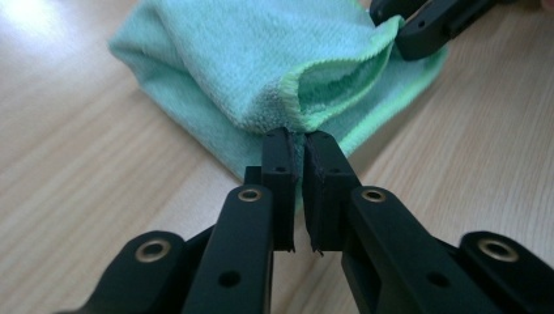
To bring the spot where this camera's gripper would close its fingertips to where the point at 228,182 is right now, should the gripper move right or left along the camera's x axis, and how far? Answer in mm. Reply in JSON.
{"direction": "left", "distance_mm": 32}

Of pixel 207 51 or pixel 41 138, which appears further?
pixel 41 138

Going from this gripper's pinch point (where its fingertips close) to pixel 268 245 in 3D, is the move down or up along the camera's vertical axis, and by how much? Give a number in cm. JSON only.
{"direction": "down", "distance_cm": 1.6}

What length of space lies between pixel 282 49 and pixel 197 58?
0.036 m

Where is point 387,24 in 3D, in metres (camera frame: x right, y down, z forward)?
(0.054, -0.065, 0.138)

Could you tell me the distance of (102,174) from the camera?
0.435 feet

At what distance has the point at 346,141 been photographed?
0.391 feet

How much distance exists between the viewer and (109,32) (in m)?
0.185

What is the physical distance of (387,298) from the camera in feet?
0.180

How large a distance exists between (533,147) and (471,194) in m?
0.046

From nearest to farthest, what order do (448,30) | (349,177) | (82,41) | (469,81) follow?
(349,177) → (448,30) → (469,81) → (82,41)

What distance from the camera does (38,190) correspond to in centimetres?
12.9

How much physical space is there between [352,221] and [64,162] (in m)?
0.138

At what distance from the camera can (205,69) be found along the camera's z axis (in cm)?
10.7

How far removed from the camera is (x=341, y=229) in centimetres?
8.0

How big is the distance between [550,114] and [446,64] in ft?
0.187

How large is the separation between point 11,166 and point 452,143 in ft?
0.704

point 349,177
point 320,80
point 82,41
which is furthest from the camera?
point 82,41

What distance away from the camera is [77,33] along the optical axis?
0.606ft

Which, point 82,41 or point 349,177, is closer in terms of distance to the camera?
point 349,177

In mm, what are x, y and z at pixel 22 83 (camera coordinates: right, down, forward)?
(-147, -43, 163)

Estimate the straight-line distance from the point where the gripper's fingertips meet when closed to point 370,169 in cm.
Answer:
3.9

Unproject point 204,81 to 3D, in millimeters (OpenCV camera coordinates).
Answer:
(-28, -29, 109)

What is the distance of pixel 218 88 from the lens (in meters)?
0.104

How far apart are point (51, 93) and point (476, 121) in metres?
0.231

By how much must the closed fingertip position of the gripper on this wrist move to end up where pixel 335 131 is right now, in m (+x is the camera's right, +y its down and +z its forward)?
(0.014, -0.012, 0.005)

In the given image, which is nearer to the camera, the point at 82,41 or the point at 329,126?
the point at 329,126
